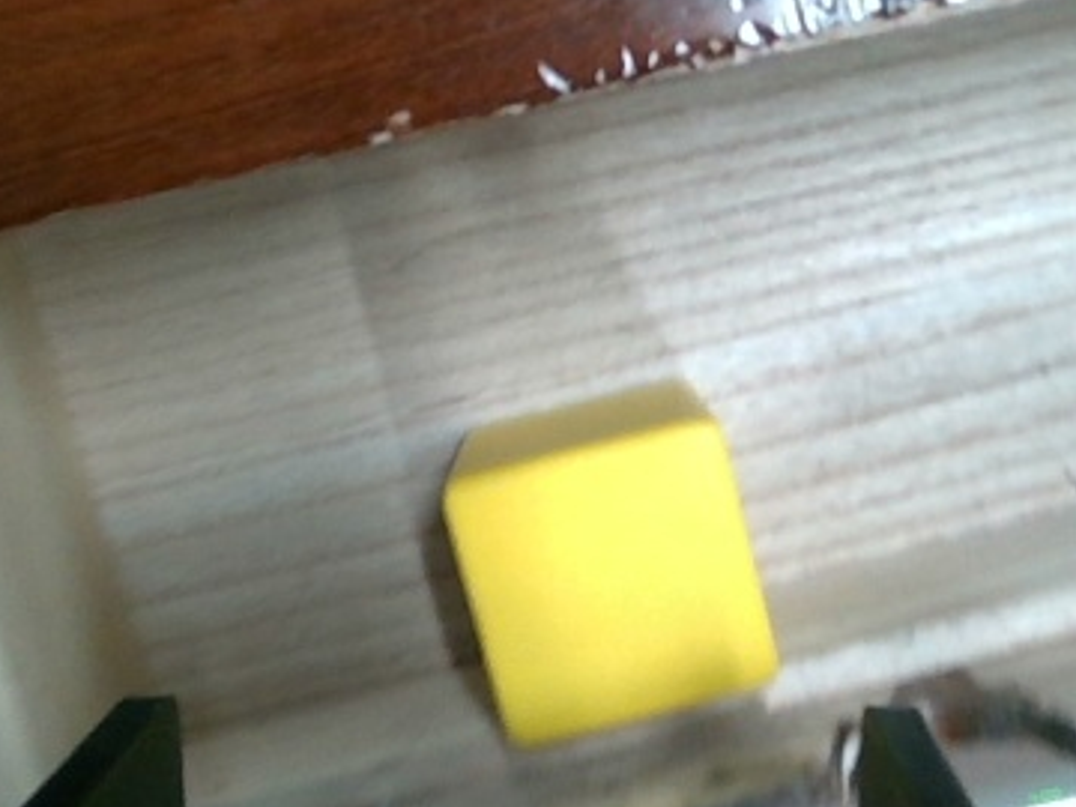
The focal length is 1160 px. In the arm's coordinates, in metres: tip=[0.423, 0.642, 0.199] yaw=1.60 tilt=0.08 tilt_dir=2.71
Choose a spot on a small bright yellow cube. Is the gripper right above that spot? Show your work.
Small bright yellow cube: pixel (596, 530)
Going straight down, the gripper lands at: (536, 651)
Gap right in the image ~ 0.011 m
Gap up in the image ~ 0.022 m
Image right, in the arm's axes = (cos(yaw), sin(yaw)) = (cos(1.60), sin(1.60)) = (-0.029, 1.000)
Image up, in the arm's axes = (-sin(yaw), cos(yaw)) = (-1.000, -0.029)
Move = gap right * image right + gap up * image up = 0.011 * (-0.029, 1.000) + 0.022 * (-1.000, -0.029) = (-0.022, 0.010) m
New position = tip + move = (0.423, 0.642) + (-0.022, 0.010) = (0.401, 0.652) m
Distance to move = sqrt((-0.022)**2 + 0.010**2) = 0.024 m
Lined up (within 0.02 m)? 0.024 >= 0.02, so no
